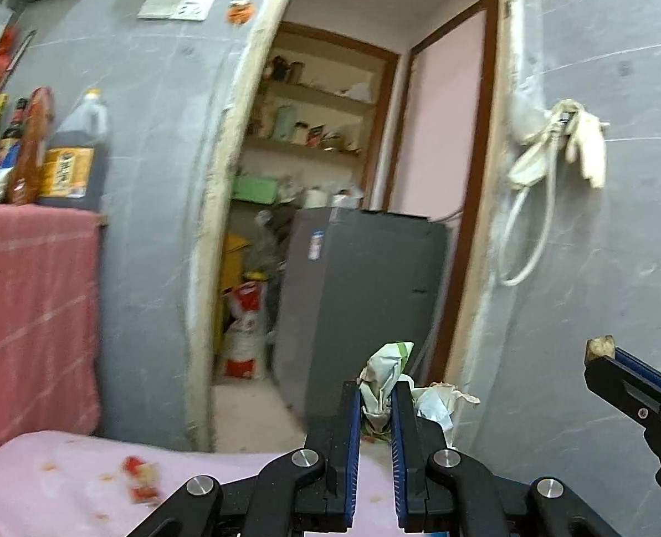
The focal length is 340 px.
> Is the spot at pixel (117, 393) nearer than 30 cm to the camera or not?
nope
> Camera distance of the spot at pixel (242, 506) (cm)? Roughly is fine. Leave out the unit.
6
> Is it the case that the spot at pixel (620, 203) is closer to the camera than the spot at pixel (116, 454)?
nope
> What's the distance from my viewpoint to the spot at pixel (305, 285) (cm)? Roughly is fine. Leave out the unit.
126
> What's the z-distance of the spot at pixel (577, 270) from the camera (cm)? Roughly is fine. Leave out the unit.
68
